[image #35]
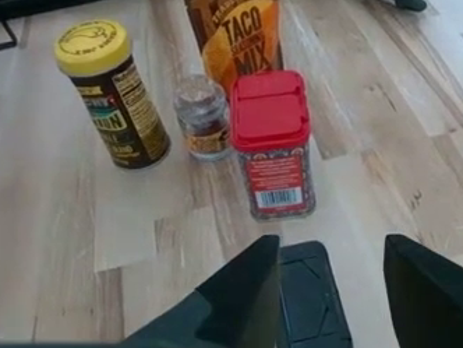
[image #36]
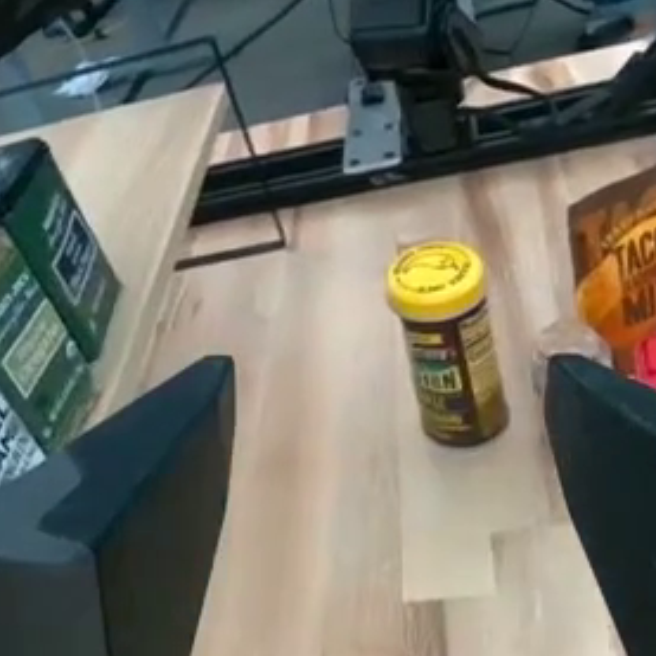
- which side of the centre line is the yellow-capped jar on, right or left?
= right
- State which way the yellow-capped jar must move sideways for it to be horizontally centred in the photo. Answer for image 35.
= right
